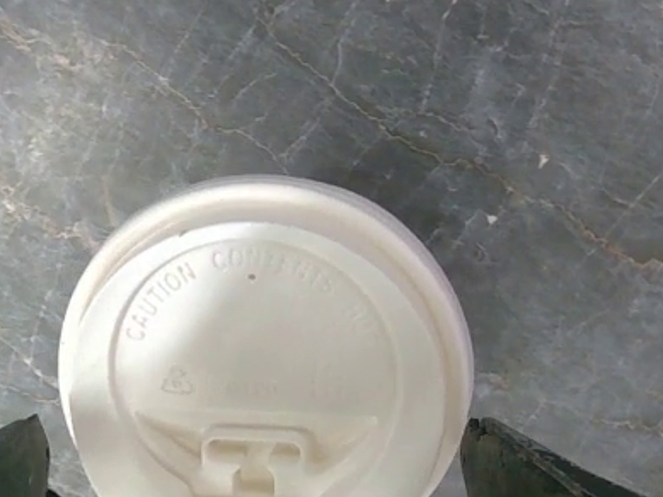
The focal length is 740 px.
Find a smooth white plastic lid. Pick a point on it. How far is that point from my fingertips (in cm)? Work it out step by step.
Where the fingertips would meet: at (252, 434), depth ≈ 15.0 cm
Smooth white plastic lid: at (266, 366), depth ≈ 14.5 cm
Ahead = object depth - fingertip depth = 14.5 - 15.0 = -0.5 cm
Right of the fingertips ≈ 0.3 cm
Down from the fingertips ≈ -1.4 cm
Distance = sqrt(ahead^2 + right^2 + down^2) = sqrt((-0.5)^2 + 0.3^2 + (-1.4)^2) = 1.5 cm
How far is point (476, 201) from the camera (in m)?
0.246
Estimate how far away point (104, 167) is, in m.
0.258
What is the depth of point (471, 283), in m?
0.255
